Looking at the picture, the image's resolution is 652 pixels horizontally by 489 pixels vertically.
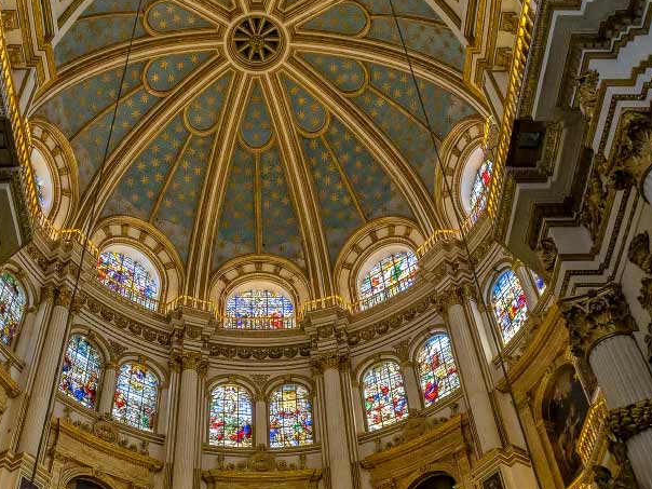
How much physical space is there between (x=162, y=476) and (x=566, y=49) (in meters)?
15.3

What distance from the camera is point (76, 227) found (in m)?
26.3

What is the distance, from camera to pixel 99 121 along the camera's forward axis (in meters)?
27.8

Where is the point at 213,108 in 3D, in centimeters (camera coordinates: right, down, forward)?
(-405, -482, 3001)

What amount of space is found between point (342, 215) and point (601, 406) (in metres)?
14.7

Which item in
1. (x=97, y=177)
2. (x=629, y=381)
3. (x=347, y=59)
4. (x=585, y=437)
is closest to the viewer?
(x=629, y=381)

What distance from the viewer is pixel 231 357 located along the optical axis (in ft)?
86.4

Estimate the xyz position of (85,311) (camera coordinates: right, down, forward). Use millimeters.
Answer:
(-7220, 2013, 24607)

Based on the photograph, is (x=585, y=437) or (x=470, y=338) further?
(x=470, y=338)

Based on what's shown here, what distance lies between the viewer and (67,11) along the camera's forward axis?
59.5 ft

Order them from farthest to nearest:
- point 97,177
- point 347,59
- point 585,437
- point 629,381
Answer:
point 347,59, point 97,177, point 585,437, point 629,381

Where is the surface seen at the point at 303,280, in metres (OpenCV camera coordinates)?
(-0.80, 1.28, 29.41)

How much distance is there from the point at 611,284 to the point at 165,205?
62.6 ft

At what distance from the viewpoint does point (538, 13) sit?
13.4 m

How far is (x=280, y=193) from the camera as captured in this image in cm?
3032

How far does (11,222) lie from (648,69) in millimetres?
10373

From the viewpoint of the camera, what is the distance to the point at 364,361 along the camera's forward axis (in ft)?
84.7

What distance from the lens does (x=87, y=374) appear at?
23681 mm

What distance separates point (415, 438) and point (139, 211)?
1271 centimetres

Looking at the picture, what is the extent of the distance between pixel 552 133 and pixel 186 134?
59.1 ft

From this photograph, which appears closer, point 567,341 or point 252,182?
point 567,341

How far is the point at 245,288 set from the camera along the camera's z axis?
29.4 meters

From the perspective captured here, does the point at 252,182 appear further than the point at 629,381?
Yes
